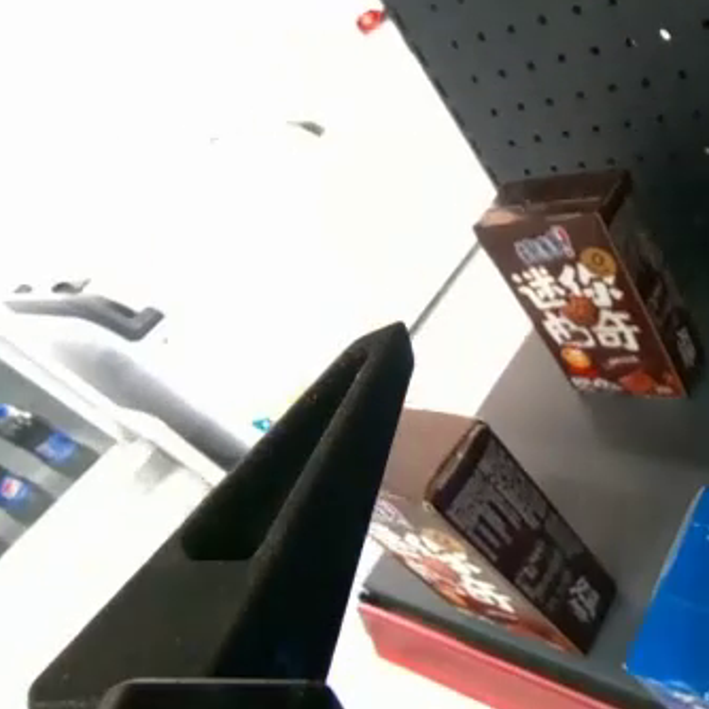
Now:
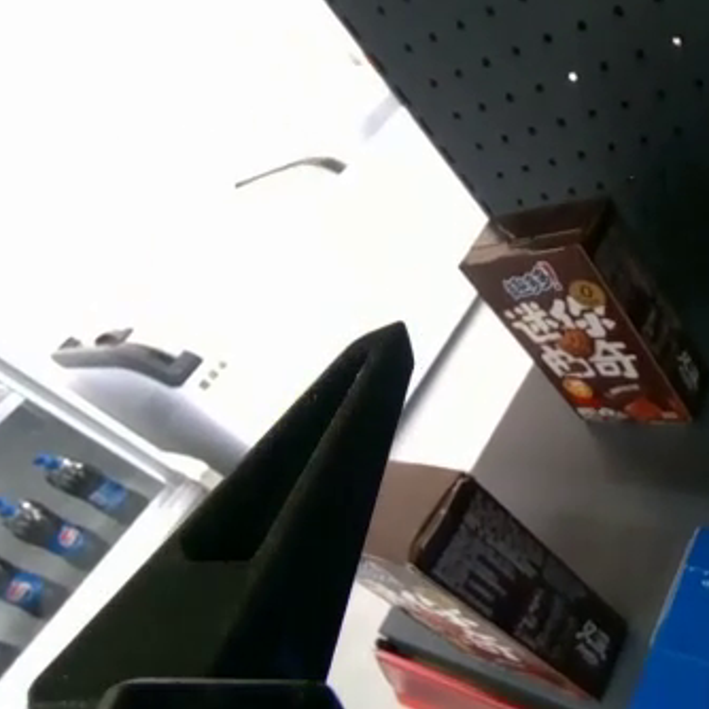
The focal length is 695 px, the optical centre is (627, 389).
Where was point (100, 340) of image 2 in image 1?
[57, 288]
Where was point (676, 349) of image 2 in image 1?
[676, 324]
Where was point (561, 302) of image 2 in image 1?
[571, 269]
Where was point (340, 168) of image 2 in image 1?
[319, 132]
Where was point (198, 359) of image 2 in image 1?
[160, 315]
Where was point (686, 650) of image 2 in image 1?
[690, 599]
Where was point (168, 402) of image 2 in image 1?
[126, 356]
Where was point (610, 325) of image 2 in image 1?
[617, 295]
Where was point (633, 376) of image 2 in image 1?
[633, 348]
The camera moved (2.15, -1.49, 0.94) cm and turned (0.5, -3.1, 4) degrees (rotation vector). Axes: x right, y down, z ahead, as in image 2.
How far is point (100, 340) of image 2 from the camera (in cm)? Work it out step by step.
Match in image 1: (57, 288)
Lens distortion: too large to triangulate
Depth by eye ~ 188.1 cm
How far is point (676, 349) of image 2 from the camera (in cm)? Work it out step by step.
Match in image 1: (676, 324)
Lens distortion: small
Corrected for the turn = (676, 324) rotated by (-0.5, 3.1, -4) degrees = (709, 325)
Disparity in x = 709 - 676 = 33 px
Pixels from centre = 709 - 627 = 82 px
Depth = (focal length * move right - pixels from centre * move ahead) / disparity = (695 * 2.15 - 82 * 0.94) / 33 = (1494.25 - 77.08) / 33 = 1417.17 / 33 = 42.9 cm
